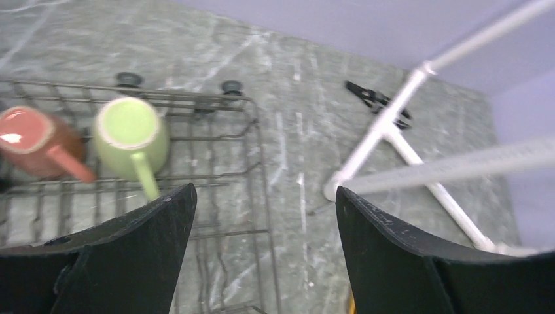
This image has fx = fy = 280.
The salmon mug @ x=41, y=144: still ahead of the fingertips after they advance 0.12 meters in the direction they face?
No

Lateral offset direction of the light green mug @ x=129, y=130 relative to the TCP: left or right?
Left!

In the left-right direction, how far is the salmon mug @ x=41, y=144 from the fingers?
It comes to 0.217 meters left.

